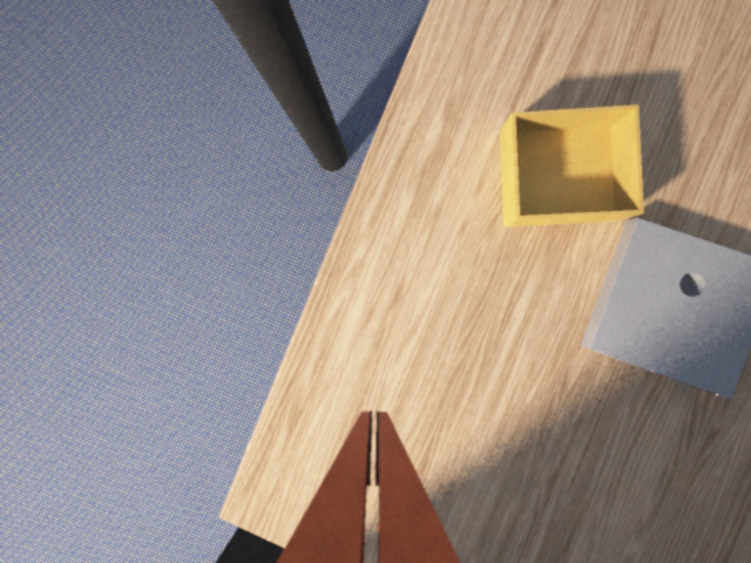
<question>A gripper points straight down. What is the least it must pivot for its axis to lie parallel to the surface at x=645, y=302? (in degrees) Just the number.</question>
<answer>90</answer>
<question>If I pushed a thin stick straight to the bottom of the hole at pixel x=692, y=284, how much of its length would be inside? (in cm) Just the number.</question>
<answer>1.6</answer>
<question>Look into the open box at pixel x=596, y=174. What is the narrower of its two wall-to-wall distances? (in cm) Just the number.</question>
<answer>8.3</answer>
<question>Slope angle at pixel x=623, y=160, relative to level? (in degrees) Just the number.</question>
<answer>90</answer>
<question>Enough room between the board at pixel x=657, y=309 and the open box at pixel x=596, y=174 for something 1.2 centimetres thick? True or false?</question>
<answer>False.</answer>
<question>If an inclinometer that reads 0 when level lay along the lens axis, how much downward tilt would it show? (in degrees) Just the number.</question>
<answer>87</answer>
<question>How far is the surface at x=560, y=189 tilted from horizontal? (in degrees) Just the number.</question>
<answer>0</answer>
